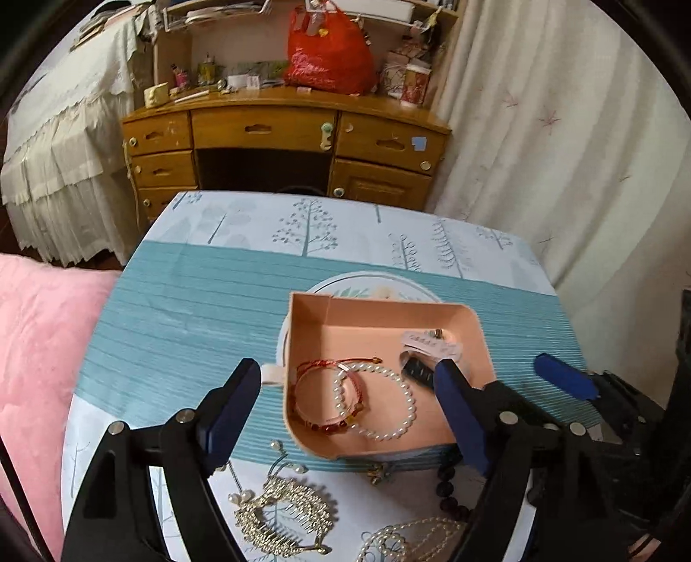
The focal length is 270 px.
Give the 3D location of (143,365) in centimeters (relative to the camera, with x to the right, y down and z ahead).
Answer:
(-19.4, 6.9, 19.6)

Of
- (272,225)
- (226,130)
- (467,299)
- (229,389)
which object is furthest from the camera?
(226,130)

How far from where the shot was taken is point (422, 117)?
2.216ft

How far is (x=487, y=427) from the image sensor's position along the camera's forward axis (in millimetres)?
67

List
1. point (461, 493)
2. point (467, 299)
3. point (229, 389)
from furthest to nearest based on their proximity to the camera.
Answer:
point (467, 299) > point (461, 493) > point (229, 389)

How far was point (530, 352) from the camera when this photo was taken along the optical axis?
27.1cm

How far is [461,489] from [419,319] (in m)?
0.172

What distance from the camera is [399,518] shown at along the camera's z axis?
153 millimetres

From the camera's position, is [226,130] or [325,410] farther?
[226,130]

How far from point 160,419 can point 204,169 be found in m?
0.917

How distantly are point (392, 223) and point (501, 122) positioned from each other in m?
0.414

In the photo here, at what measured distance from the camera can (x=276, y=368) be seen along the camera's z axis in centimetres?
19.4

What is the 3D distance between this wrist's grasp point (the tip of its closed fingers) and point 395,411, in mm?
115

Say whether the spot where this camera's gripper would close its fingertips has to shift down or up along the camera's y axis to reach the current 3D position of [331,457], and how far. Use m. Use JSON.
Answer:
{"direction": "down", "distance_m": 0.068}

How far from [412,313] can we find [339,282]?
3.58 inches

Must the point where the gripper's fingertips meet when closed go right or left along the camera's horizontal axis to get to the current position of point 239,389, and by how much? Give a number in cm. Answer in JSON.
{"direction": "left", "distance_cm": 3.9}

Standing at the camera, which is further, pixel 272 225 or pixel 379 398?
pixel 272 225

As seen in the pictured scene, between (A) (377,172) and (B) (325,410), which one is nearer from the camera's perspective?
(B) (325,410)

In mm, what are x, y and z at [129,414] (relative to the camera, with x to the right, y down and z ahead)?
(-196, 111, 164)

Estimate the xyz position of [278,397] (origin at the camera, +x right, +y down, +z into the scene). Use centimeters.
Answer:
(-5.5, 8.8, 20.8)

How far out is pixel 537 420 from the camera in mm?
89

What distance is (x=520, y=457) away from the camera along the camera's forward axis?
0.170ft

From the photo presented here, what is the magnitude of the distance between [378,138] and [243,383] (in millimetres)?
793

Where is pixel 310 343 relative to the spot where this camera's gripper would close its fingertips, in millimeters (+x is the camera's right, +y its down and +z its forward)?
(-30, 11, 110)

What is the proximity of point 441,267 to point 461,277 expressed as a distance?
0.031 m

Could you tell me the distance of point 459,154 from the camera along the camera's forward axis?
2.072 feet

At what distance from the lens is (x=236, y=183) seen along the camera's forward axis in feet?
3.011
